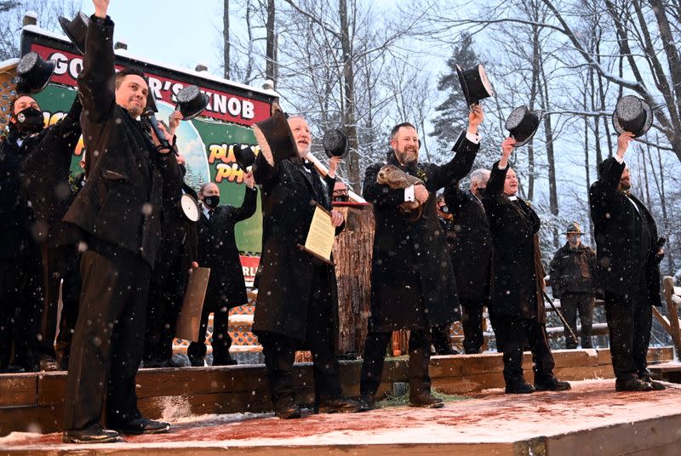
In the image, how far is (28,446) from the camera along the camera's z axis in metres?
3.13

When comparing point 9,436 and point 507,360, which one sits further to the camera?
point 507,360

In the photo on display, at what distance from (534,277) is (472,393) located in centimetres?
114

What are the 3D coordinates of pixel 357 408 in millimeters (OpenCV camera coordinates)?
(109, 1128, 4547)

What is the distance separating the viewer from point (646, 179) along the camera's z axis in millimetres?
35688

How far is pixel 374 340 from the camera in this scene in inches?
192

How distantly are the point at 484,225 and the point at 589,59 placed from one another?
1029 centimetres

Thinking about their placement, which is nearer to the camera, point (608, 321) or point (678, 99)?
point (608, 321)

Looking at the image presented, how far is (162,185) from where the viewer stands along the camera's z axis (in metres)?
3.94

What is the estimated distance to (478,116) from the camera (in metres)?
4.88

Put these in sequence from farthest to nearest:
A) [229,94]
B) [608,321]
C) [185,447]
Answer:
[229,94], [608,321], [185,447]

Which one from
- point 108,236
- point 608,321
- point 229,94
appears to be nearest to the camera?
point 108,236

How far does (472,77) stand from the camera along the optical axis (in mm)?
4902

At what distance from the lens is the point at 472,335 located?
26.2ft

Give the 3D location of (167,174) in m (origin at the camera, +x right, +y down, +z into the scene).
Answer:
(-1.00, -0.31, 4.19)

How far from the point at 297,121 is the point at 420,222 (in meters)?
1.07

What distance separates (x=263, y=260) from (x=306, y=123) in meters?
1.01

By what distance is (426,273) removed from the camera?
15.7 ft

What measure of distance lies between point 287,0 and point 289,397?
16110mm

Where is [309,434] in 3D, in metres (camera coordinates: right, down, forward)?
(-0.14, 0.92, 3.25)

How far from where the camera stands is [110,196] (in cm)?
353

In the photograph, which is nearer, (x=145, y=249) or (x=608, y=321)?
(x=145, y=249)

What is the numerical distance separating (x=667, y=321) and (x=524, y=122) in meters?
5.96
